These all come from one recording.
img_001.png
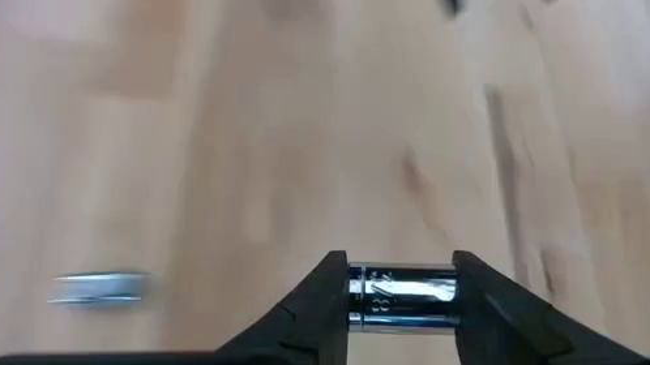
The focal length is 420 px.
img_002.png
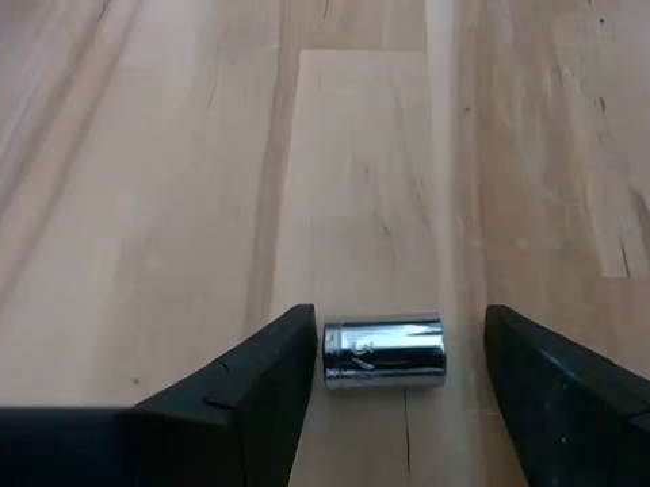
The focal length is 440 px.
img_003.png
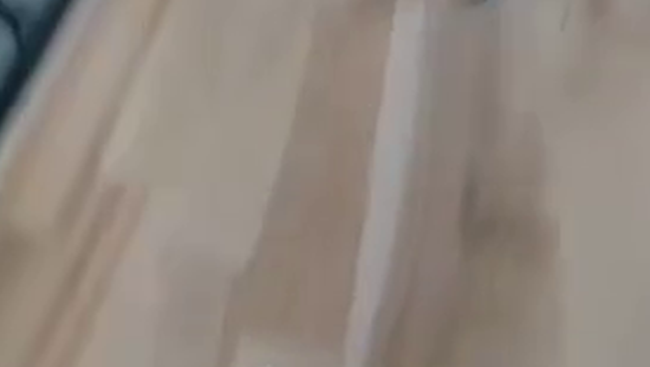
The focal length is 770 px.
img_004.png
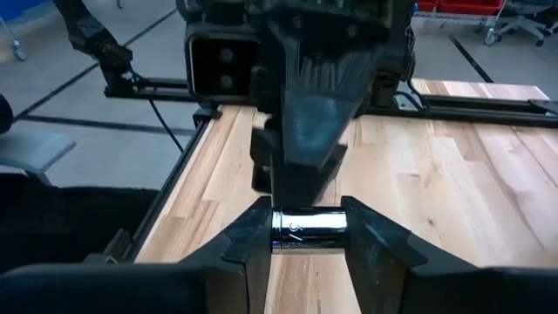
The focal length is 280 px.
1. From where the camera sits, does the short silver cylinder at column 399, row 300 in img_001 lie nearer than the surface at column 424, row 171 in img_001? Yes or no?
Yes
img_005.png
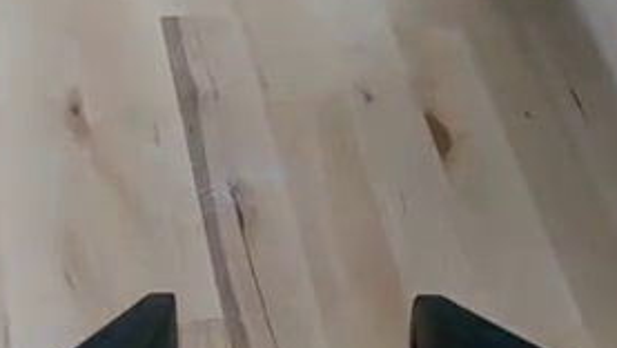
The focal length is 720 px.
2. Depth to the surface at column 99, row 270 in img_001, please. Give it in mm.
198
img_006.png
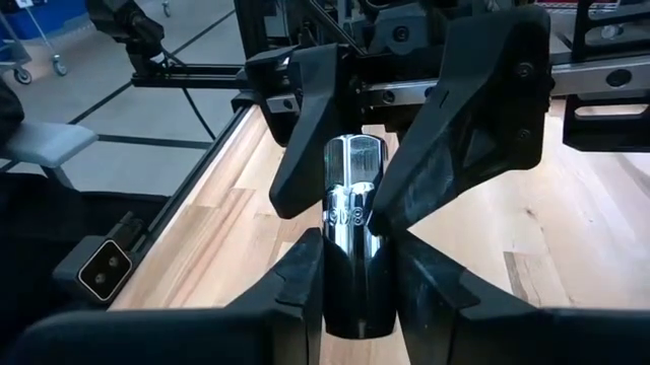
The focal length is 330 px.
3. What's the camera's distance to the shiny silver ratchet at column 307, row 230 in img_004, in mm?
94
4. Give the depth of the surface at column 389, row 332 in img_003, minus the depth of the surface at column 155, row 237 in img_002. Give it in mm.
188
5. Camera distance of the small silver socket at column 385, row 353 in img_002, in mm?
94
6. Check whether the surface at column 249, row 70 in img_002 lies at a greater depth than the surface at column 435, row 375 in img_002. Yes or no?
Yes
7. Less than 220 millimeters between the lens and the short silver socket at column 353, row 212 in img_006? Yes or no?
Yes
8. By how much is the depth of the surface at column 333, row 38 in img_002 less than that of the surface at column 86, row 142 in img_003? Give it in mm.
229
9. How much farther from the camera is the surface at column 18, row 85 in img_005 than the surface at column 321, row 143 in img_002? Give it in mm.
200
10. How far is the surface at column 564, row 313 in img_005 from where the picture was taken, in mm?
364
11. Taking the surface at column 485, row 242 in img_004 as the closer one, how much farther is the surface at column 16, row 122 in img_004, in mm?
1607
